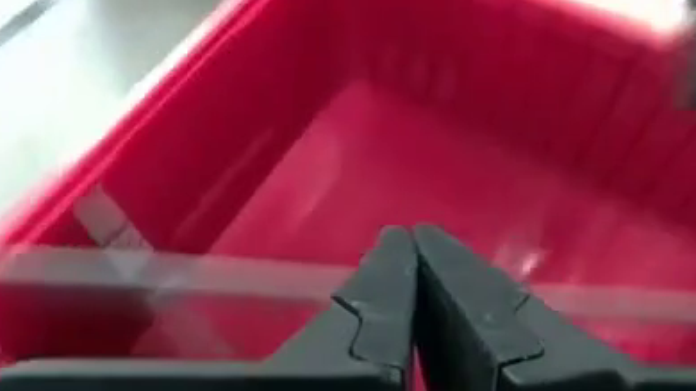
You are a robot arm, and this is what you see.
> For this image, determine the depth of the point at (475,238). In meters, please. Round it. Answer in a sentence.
The distance between the lens and the point at (475,238) is 0.53 m.
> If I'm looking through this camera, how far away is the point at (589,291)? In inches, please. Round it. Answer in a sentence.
The distance between the lens and the point at (589,291) is 19 in.
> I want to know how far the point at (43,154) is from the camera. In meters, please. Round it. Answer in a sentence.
The point at (43,154) appears at a camera distance of 1.57 m.
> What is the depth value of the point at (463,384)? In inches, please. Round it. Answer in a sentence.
The point at (463,384) is at a depth of 3 in.
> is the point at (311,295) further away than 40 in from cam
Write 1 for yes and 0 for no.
0
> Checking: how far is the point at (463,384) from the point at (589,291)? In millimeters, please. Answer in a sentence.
Taking depth into account, the point at (463,384) and the point at (589,291) are 464 mm apart.
